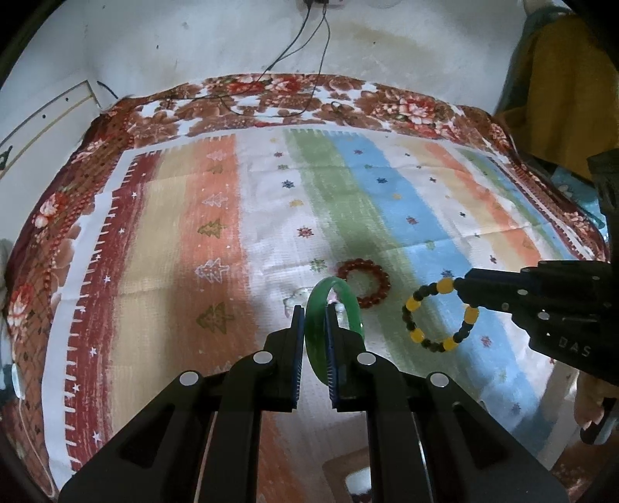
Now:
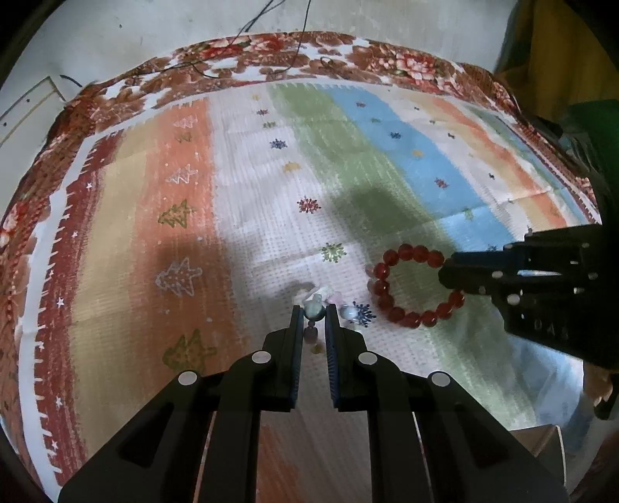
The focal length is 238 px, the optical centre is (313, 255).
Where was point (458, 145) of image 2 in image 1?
[437, 188]
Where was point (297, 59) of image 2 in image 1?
[311, 102]
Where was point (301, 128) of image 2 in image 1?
[307, 172]
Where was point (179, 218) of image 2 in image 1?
[214, 231]
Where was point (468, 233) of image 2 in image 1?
[427, 259]
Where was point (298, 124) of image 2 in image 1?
[304, 169]
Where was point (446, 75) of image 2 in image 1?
[444, 118]
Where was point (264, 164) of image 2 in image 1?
[277, 199]
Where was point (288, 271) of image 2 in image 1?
[286, 274]
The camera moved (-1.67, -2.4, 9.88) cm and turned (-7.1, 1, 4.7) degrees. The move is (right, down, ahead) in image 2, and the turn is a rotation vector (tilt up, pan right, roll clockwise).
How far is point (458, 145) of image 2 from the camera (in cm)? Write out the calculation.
Match in image 1: (437, 188)
Lens distortion: too large to triangulate
Depth by eye ≈ 35.2 cm
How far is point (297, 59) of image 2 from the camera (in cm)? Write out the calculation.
Match in image 1: (311, 102)
Lens distortion: too large to triangulate
Depth by eye ≈ 51.6 cm
